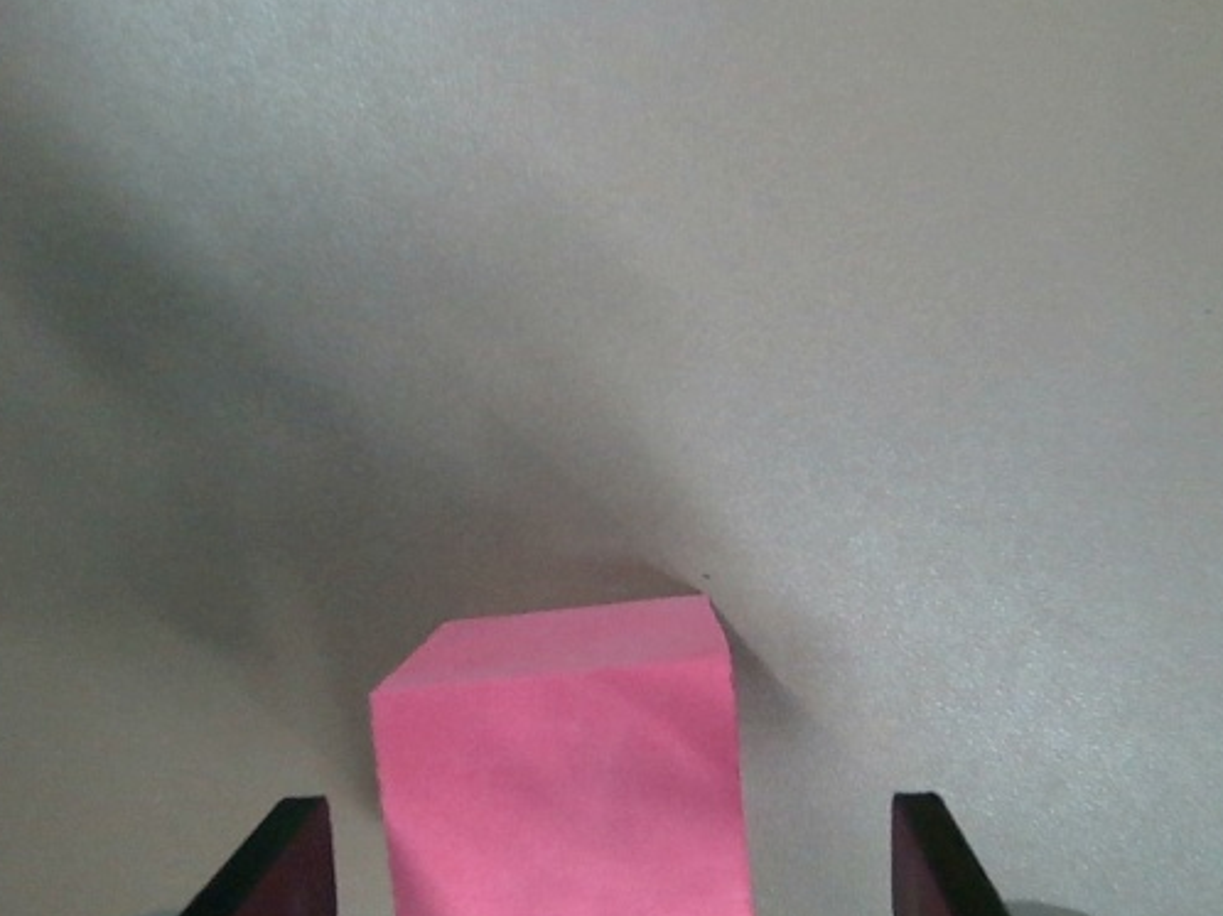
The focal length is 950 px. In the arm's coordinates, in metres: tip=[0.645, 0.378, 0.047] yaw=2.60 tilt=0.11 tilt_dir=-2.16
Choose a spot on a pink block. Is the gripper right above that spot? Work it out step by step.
Pink block: at (558, 764)
Going straight down, the gripper lands at: (613, 806)
Error right in the image ~ -0.008 m
Error up in the image ~ 0.013 m
Image right, in the arm's axes = (cos(yaw), sin(yaw)) = (cos(2.60), sin(2.60)) = (-0.857, 0.516)
Image up, in the arm's axes = (-sin(yaw), cos(yaw)) = (-0.516, -0.857)
Move = error right * image right + error up * image up = -0.008 * (-0.857, 0.516) + 0.013 * (-0.516, -0.857) = (0.000, -0.015) m
Target = tip + move = (0.645, 0.378) + (0.000, -0.015) = (0.645, 0.363) m
Length of the move = sqrt(0.000**2 + (-0.015)**2) = 0.015 m
Lined up (within 0.02 m)? 0.015 < 0.02, so yes
